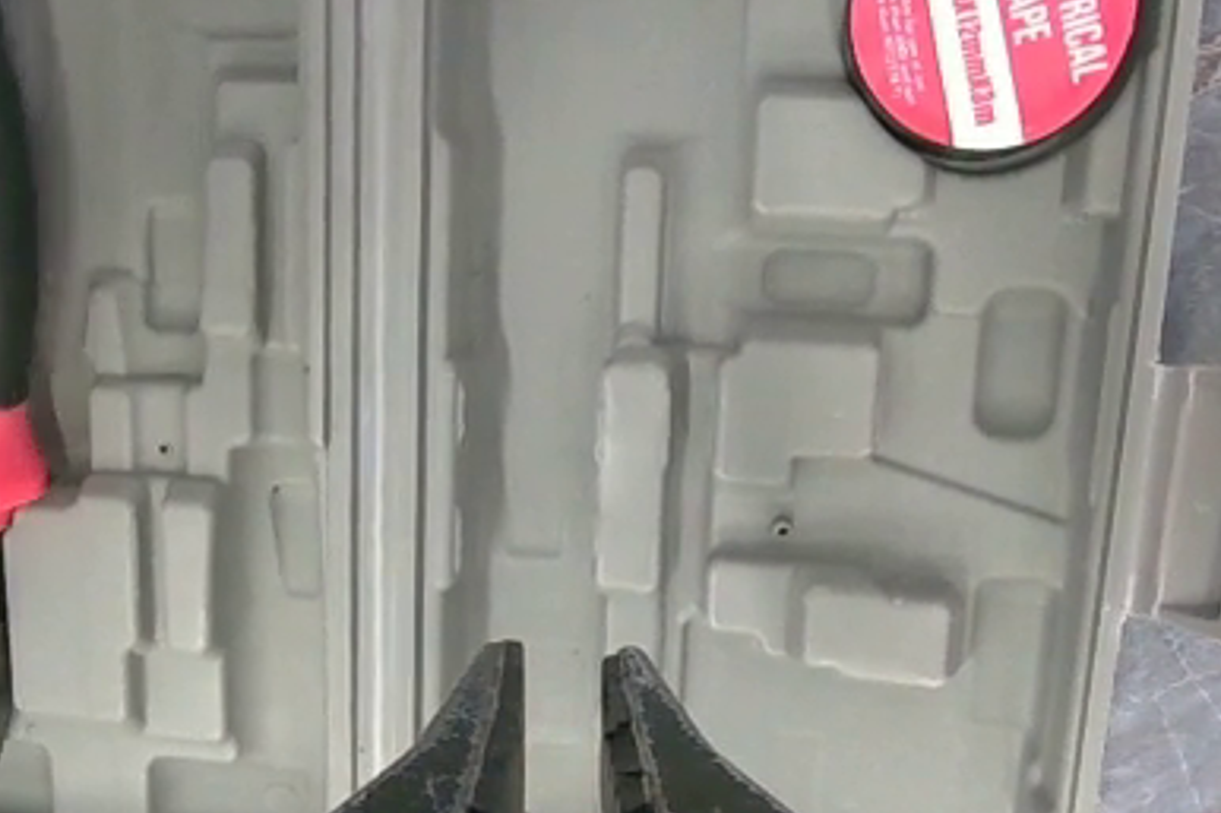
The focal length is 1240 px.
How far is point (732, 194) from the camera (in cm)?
22.0
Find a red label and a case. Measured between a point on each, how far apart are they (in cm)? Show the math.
Red label: at (994, 1), depth ~ 18.7 cm
Case: at (507, 289), depth ~ 23.0 cm
Difference in the image plane ~ 8.4 cm
Depth difference = 23.0 - 18.7 = 4.3 cm
Total distance = sqrt(difference in the image plane**2 + depth difference**2) = sqrt(8.4**2 + 4.3**2) = 9.4 cm
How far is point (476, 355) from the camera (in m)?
0.231
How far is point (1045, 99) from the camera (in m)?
0.187
